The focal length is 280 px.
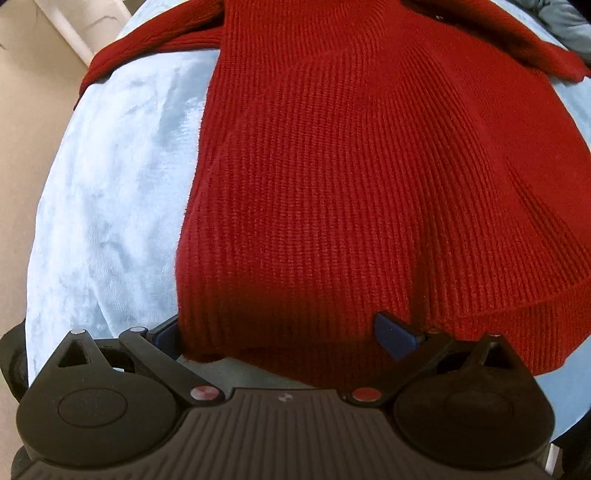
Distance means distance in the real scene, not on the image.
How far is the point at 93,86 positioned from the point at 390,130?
1.294ft

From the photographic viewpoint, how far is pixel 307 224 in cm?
14.8

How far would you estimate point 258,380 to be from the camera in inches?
5.59

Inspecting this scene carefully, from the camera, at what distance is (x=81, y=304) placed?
166 mm

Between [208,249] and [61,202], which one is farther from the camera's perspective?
[61,202]

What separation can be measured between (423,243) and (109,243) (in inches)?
8.42

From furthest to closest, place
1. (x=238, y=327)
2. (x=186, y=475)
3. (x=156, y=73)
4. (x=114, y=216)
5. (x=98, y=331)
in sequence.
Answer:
(x=156, y=73) > (x=114, y=216) > (x=98, y=331) > (x=238, y=327) > (x=186, y=475)

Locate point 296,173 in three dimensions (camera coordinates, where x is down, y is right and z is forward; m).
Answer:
(-0.043, 0.005, 0.154)

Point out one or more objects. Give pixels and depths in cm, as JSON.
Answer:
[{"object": "pale blue plush bed cover", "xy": [107, 206], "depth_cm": 18.7}, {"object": "red rib-knit sweater", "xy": [351, 177], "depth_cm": 15.7}]

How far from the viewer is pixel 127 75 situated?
248 mm

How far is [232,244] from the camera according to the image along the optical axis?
0.14m

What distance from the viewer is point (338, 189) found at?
0.15 meters

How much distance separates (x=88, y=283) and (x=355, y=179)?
0.671 feet

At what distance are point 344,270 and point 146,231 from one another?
0.13m

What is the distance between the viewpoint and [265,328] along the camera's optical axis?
135 millimetres

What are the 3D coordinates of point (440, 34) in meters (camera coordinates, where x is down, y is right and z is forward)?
(-0.227, 0.162, 0.191)

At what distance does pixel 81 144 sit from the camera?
22.6 cm

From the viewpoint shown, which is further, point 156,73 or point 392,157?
point 156,73
